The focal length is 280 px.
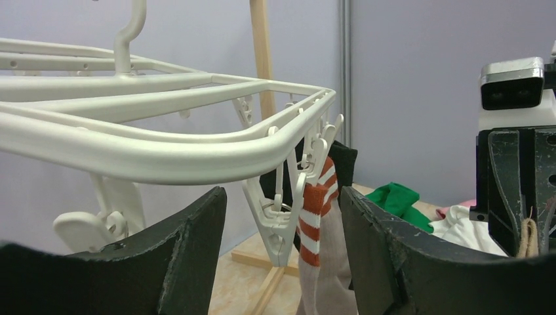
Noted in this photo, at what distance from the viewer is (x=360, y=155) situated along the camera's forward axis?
1.064 meters

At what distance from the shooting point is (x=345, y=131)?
41.33 inches

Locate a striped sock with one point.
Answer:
(321, 243)

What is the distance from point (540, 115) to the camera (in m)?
0.247

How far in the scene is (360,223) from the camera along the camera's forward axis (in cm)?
10.9

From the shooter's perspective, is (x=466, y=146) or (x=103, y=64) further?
(x=466, y=146)

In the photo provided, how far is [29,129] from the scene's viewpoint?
90 mm

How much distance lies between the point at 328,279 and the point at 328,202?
9.5 centimetres

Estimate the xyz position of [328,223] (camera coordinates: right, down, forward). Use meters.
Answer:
(0.048, 0.069, 0.298)

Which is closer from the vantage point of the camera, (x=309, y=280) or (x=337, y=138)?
(x=309, y=280)

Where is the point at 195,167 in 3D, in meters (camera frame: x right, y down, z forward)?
(-0.026, 0.003, 0.085)

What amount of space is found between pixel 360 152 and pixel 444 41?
1.468 ft

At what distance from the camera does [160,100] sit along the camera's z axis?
176mm

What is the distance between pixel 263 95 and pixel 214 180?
42.7 centimetres

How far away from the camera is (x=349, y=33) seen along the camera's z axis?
3.034 feet

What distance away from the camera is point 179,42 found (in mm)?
576

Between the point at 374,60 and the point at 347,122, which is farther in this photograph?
the point at 347,122

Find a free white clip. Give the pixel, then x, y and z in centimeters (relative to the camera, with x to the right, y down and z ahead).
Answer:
(280, 220), at (-0.1, 3.2, 14.3)

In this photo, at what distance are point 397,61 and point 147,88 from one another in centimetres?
80.1
